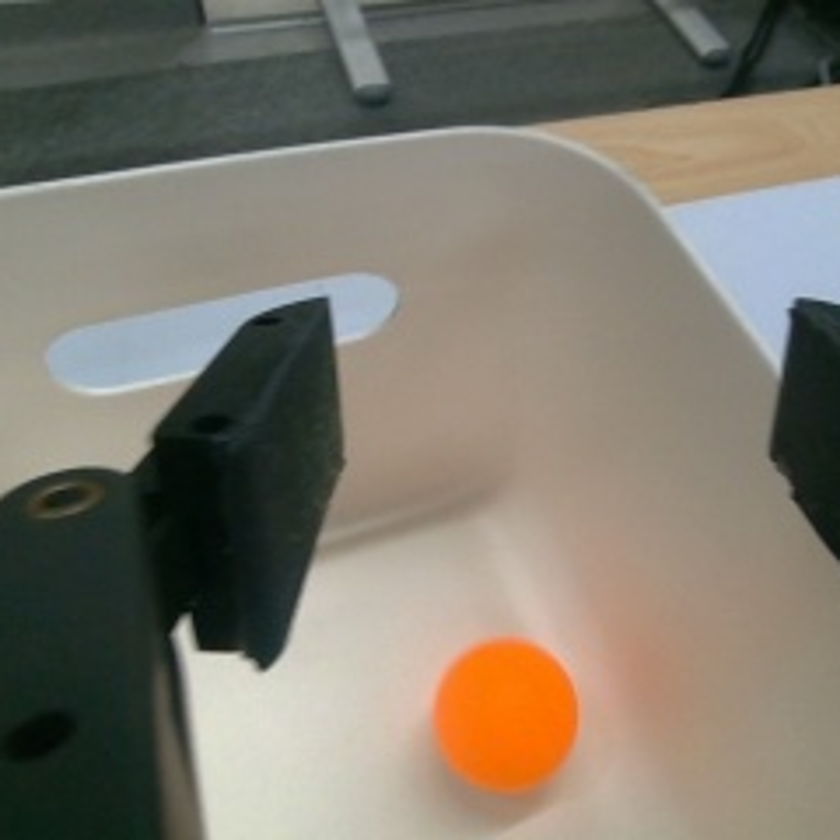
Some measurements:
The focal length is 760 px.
Input: What is the distance between the camera and the orange table tennis ball (inches)? Leave out the unit.
Output: 9.0
Input: How wide must the gripper open to fit around the orange table tennis ball (inches)? Leave out the unit.
Output: 1.7
